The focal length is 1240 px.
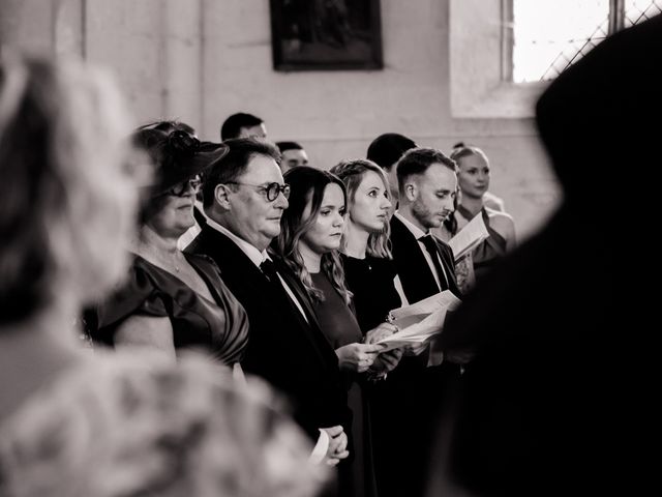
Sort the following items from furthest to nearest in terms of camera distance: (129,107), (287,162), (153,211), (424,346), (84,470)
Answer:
(129,107) > (287,162) > (424,346) > (153,211) > (84,470)

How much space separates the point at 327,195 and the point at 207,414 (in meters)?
3.86

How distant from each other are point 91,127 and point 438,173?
5.17 m

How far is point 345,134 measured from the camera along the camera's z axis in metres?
10.2

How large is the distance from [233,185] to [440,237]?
8.35ft

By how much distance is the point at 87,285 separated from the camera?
52.0 inches

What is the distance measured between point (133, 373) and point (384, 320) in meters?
4.23

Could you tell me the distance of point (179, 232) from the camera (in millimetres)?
3875

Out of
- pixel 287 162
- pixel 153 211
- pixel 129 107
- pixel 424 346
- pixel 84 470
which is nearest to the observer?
pixel 84 470

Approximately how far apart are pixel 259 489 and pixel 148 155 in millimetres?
2623

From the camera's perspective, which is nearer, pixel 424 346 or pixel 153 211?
pixel 153 211

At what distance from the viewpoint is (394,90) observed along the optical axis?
404 inches

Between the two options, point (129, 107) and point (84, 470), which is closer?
point (84, 470)

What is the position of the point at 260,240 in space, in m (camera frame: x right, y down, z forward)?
(-0.26, -0.03, 4.61)

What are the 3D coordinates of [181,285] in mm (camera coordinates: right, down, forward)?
(-446, 110, 3701)

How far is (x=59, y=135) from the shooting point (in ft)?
4.25

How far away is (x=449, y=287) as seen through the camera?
6184mm

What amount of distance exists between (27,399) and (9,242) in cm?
16

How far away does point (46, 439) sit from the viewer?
1.23 m

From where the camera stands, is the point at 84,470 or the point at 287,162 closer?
the point at 84,470

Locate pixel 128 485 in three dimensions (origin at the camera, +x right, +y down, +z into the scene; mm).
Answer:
(-204, 238, 1251)

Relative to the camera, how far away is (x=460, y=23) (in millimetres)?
10562

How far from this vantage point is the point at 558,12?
11164 mm
